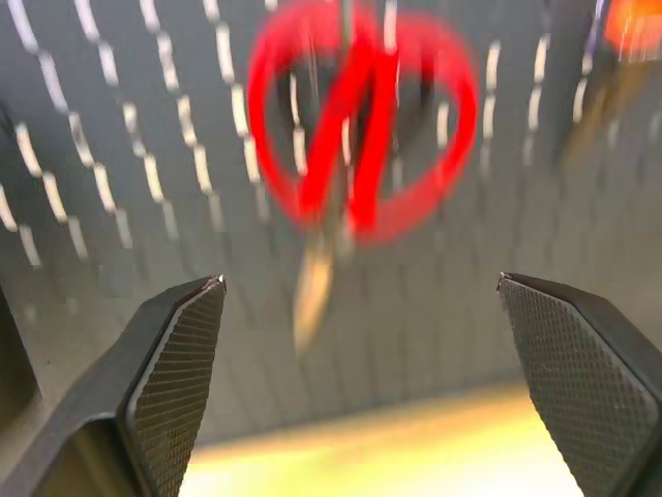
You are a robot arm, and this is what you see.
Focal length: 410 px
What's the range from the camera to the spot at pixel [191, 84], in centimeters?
17 centimeters
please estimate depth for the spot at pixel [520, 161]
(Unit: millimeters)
208 millimeters
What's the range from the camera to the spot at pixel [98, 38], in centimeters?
16 centimeters
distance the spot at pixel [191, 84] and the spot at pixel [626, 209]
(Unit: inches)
10 inches
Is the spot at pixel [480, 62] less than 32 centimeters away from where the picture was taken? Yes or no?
yes
